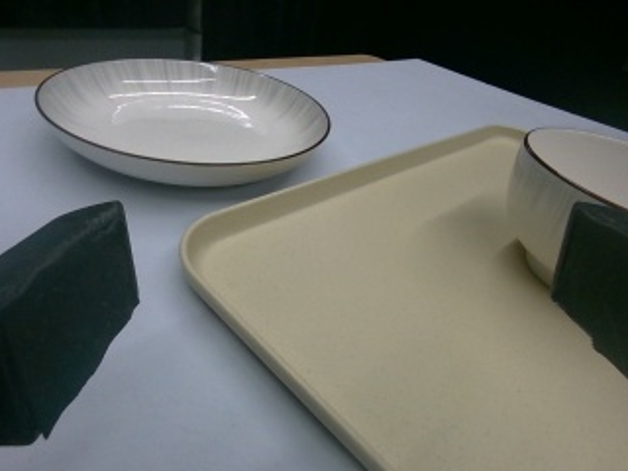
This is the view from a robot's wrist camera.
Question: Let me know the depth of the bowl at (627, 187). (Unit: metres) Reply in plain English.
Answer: The camera's distance to the bowl at (627, 187) comes out to 0.249 m.

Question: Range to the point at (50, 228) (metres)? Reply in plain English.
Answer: The depth of the point at (50, 228) is 0.069 m.

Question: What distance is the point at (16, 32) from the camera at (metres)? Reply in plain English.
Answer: From the viewpoint of this photo, the point at (16, 32) is 1.388 m away.

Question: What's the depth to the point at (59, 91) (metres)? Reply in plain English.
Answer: The distance from the camera to the point at (59, 91) is 0.268 m.

